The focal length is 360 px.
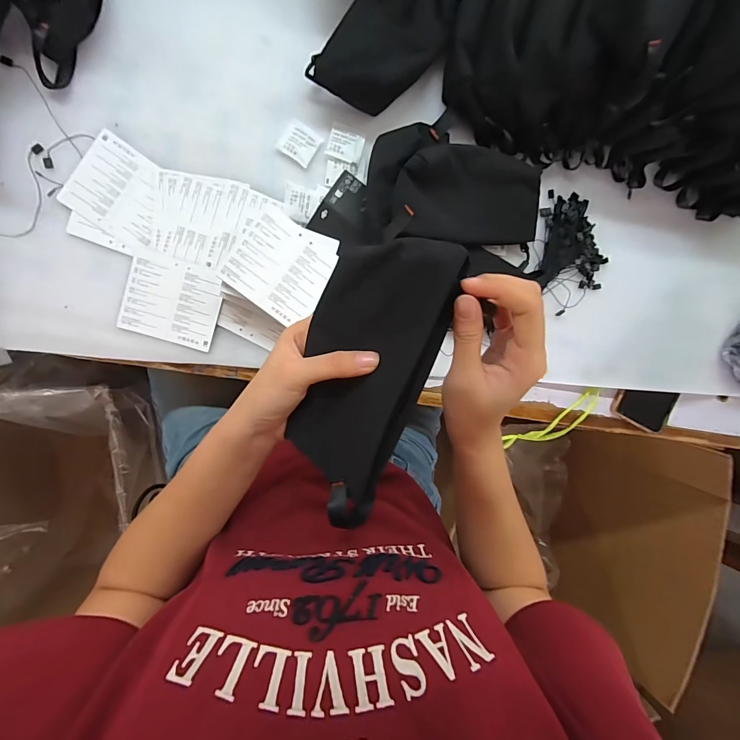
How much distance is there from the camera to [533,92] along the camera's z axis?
376 millimetres

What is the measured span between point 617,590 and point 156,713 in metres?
1.128

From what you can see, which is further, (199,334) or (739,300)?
(739,300)

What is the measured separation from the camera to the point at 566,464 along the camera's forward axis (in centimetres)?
107.6

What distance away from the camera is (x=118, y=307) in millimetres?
391

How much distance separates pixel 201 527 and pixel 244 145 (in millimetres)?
400

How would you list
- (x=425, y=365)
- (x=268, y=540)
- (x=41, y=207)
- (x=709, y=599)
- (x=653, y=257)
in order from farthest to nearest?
1. (x=709, y=599)
2. (x=653, y=257)
3. (x=41, y=207)
4. (x=268, y=540)
5. (x=425, y=365)

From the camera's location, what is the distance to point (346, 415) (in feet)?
0.851

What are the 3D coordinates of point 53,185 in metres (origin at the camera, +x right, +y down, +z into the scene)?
(-0.337, -0.196, 0.378)

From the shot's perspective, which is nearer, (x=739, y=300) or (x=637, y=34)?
(x=637, y=34)

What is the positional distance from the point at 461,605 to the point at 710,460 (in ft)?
2.681

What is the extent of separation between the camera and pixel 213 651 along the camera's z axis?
0.657 ft

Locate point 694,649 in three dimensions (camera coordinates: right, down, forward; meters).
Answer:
(0.698, 0.602, 0.765)

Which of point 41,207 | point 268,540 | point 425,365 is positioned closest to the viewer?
point 425,365

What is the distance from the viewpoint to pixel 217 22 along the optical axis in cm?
38.9

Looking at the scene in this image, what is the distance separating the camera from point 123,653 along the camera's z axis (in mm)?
225

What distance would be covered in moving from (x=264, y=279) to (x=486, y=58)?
0.330 meters

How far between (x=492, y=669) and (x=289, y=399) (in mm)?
207

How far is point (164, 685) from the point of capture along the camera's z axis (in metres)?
0.188

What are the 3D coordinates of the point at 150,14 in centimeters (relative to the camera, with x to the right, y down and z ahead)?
(-23.5, -38.0, 38.1)

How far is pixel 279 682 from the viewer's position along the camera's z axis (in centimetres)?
19.5

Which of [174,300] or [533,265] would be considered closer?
[174,300]

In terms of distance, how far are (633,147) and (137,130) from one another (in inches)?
22.77
